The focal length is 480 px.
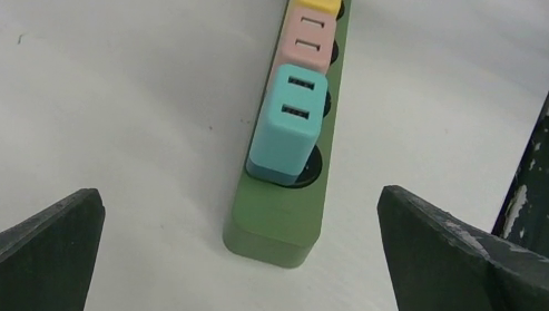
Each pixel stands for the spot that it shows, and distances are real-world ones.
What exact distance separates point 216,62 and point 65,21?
10.6cm

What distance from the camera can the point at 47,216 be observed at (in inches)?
4.49

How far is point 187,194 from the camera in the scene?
26.6 cm

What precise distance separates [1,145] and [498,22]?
1.302 ft

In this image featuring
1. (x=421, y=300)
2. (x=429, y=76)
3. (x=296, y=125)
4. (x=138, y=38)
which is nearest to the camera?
(x=421, y=300)

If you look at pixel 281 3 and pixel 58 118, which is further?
pixel 281 3

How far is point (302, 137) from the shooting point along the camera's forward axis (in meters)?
0.212

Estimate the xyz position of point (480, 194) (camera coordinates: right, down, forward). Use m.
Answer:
(0.130, 0.024, 0.314)

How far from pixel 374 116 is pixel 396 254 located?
0.667 ft

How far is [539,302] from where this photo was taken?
0.239 ft

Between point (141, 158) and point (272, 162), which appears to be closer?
point (272, 162)

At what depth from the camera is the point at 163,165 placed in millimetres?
272

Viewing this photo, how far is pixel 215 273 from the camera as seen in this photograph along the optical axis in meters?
0.246

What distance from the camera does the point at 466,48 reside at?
15.45 inches

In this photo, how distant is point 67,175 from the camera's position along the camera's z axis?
0.837 feet

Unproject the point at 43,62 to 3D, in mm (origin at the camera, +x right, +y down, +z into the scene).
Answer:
(-145, -58, 291)

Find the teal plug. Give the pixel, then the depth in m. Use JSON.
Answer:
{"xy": [288, 122], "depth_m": 0.210}

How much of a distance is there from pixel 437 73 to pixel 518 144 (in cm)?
7.6
